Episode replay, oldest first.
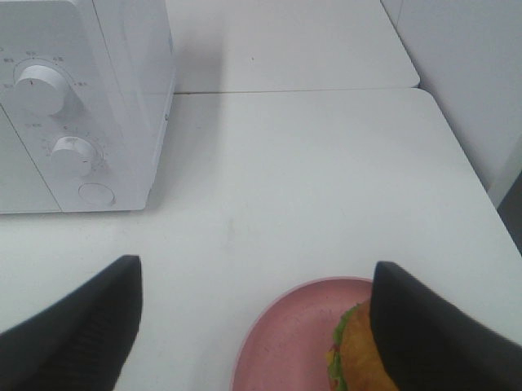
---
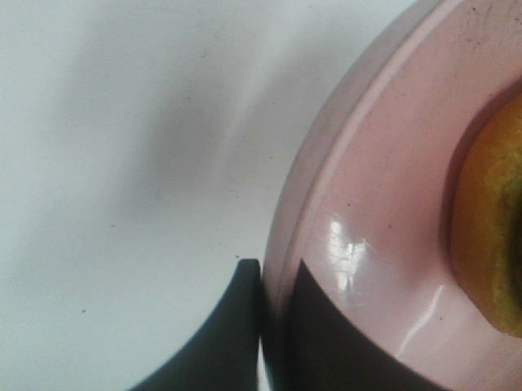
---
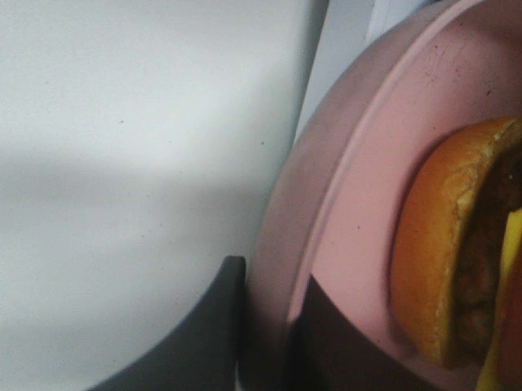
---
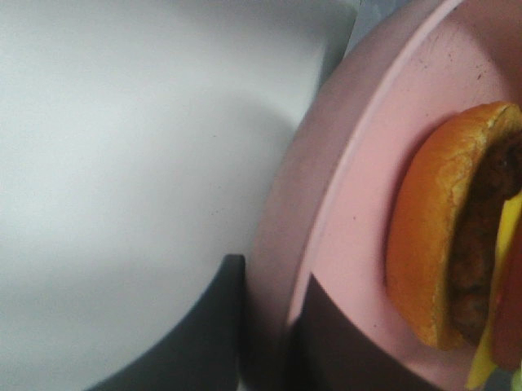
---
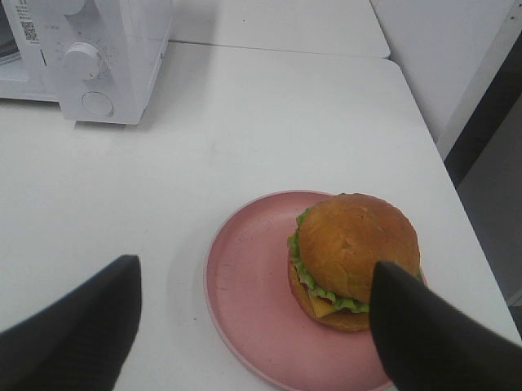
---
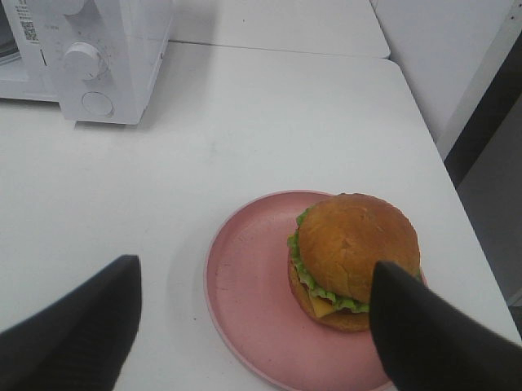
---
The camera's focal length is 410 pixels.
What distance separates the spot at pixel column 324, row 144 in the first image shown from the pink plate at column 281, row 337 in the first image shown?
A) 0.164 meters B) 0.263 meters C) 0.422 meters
B)

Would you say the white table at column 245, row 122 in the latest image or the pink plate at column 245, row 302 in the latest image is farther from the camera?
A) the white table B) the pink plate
A)

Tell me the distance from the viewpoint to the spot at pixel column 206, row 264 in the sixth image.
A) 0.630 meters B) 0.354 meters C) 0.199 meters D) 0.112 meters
B)

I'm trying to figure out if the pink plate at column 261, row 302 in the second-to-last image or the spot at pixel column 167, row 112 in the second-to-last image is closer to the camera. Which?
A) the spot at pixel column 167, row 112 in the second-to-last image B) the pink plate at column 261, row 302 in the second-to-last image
B)

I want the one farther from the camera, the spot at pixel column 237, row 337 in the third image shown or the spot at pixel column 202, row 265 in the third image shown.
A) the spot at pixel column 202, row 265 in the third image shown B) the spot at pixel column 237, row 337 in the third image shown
A)

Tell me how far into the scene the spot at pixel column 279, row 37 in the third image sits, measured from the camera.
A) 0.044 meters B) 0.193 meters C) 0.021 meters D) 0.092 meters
B)

